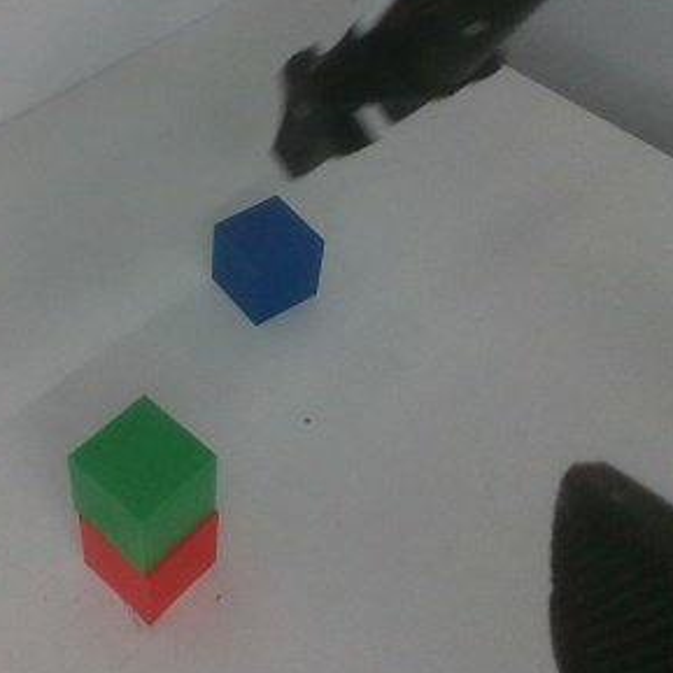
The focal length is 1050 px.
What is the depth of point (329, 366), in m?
0.658
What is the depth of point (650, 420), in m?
0.631
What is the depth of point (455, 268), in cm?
71.0
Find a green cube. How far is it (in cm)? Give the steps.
Position in the image: (140, 466)
Edge pixels: (98, 434), (192, 528)
Apparent span = sqrt((192 - 98)^2 + (528 - 434)^2) = 133 px
Actual span: about 6.5 cm
Distance = focal length * actual span / apparent span = 1050 * 6.5 / 133 = 51.3 cm
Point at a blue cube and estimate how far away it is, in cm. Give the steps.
Position in the image: (271, 248)
Edge pixels: (219, 284), (313, 233)
Apparent span = sqrt((313 - 219)^2 + (284 - 233)^2) = 107 px
Actual span: about 7.1 cm
Distance = focal length * actual span / apparent span = 1050 * 7.1 / 107 = 69.7 cm
